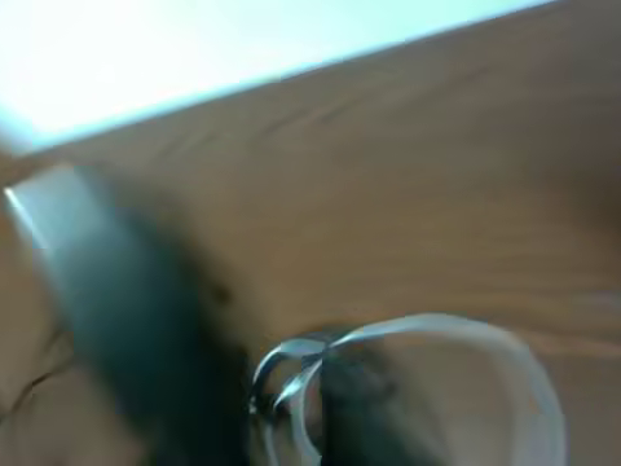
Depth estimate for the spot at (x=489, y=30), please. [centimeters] 47
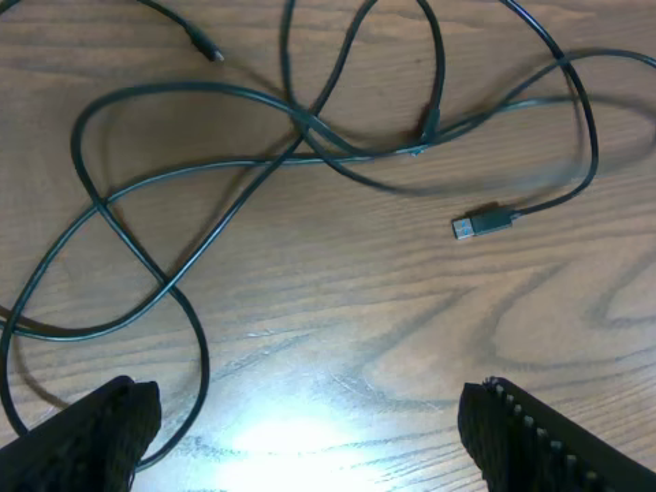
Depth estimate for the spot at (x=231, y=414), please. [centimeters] 26
